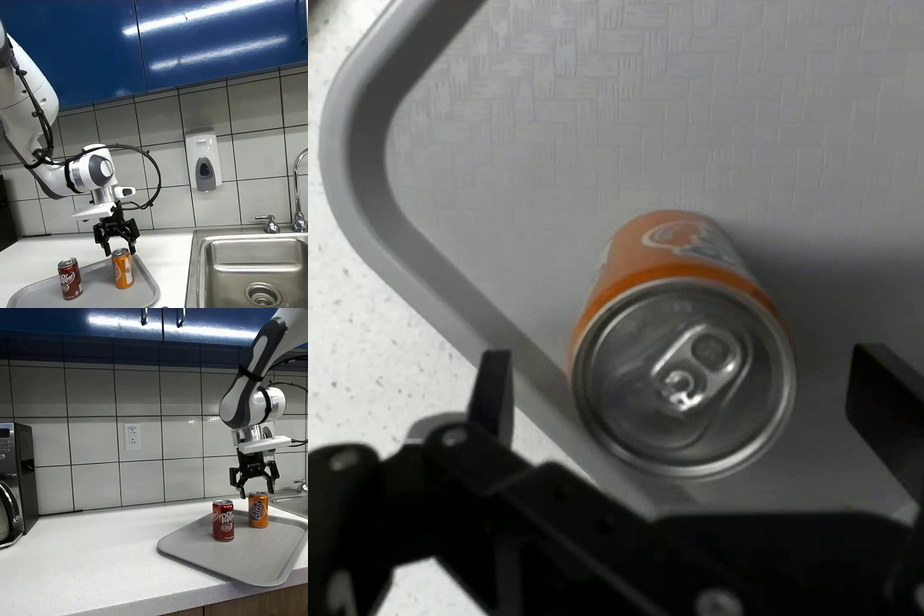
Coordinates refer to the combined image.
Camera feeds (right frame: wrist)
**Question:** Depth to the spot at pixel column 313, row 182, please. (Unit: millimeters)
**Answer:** Approximately 248 millimeters.

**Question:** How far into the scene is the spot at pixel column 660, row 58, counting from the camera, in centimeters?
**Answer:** Approximately 22.8 centimeters.

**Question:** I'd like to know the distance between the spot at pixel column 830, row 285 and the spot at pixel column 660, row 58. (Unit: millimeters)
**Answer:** Approximately 108 millimeters.

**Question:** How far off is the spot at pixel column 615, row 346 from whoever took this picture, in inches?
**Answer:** Approximately 5.8 inches.

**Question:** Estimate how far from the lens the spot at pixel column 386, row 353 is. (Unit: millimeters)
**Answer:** Approximately 269 millimeters.

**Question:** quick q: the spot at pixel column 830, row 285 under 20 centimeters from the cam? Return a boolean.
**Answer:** False

